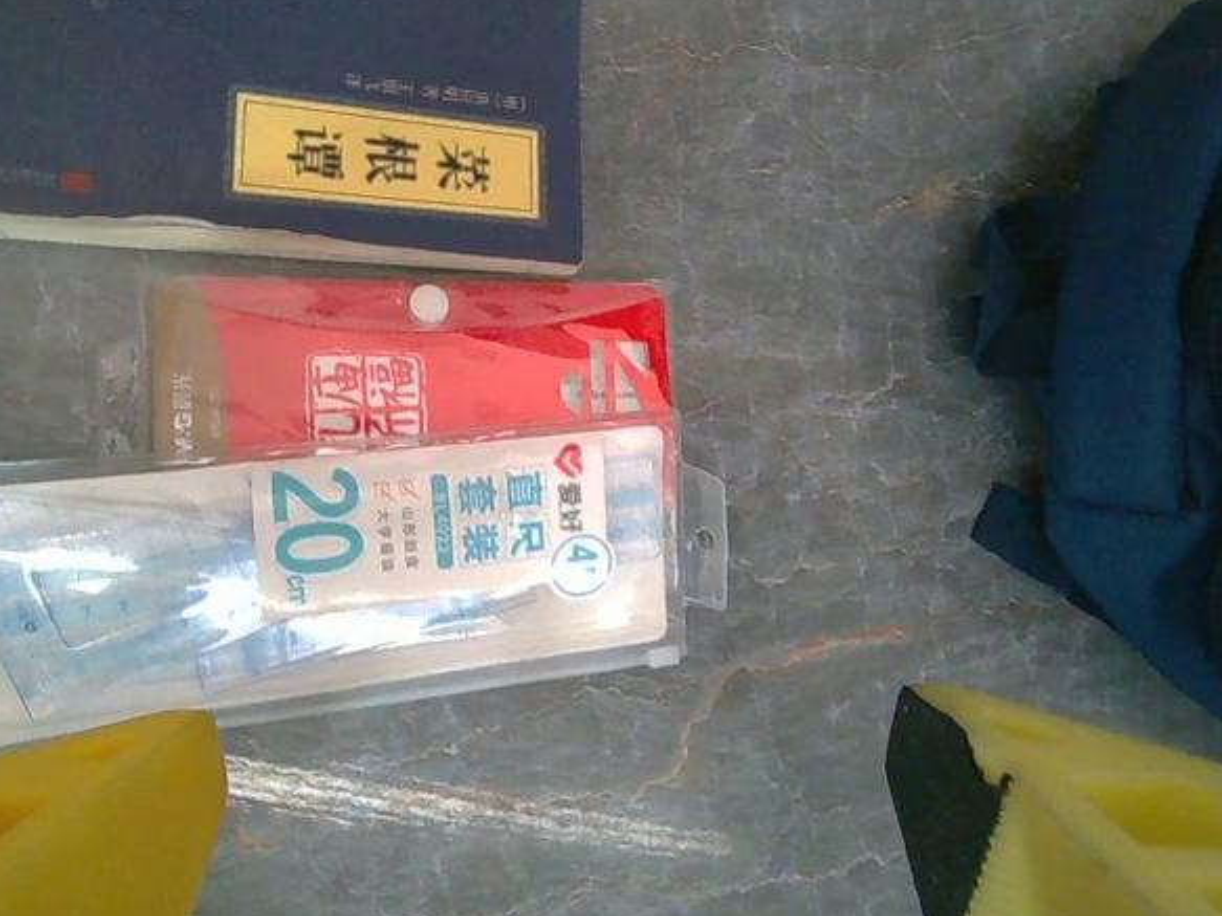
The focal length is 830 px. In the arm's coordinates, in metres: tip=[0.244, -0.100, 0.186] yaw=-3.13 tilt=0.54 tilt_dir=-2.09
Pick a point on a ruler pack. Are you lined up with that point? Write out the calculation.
Ruler pack: at (302, 569)
Where the gripper would land: (401, 546)
Offset right in the image ≈ -0.029 m
Offset up in the image ≈ -0.006 m
Image right, in the arm's axes = (cos(yaw), sin(yaw)) = (cos(-3.13), sin(-3.13)) = (-1.000, -0.012)
Image up, in the arm's axes = (-sin(yaw), cos(yaw)) = (0.012, -1.000)
Move = offset right · image right + offset up · image up = -0.029 · (-1.000, -0.012) + (-0.006) · (0.012, -1.000) = (0.029, 0.006) m
New position = tip + move = (0.244, -0.100) + (0.029, 0.006) = (0.273, -0.094) m
Distance to move = √(0.029² + 0.006²) = 0.030 m
Lined up (within 0.02 m)? 0.030 ≥ 0.02, so no
